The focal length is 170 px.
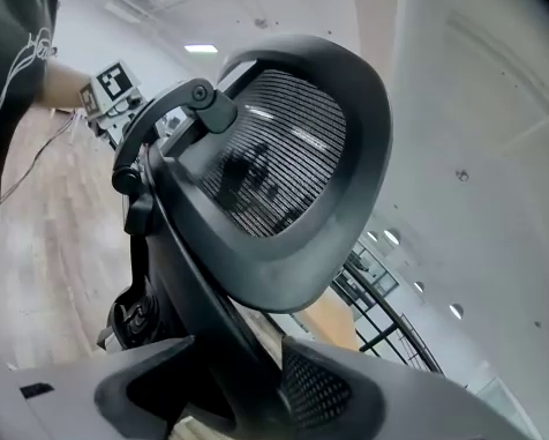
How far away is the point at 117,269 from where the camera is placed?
3.022 feet

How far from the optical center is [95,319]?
55.2cm

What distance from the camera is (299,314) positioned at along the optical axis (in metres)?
0.749

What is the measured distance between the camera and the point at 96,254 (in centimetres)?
86.9

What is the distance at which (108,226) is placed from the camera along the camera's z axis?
116.1 centimetres

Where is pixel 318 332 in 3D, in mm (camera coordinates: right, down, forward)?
(227, 509, 715)

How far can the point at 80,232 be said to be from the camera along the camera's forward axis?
2.875ft

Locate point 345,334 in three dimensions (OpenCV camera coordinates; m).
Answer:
(0.449, 0.650, 0.887)

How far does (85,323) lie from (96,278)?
34.7 cm

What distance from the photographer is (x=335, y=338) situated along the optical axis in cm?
73.4

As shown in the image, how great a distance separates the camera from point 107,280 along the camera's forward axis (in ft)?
2.631

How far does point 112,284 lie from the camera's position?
80.5cm

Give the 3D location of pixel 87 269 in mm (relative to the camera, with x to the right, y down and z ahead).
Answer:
(-1246, 282, 727)
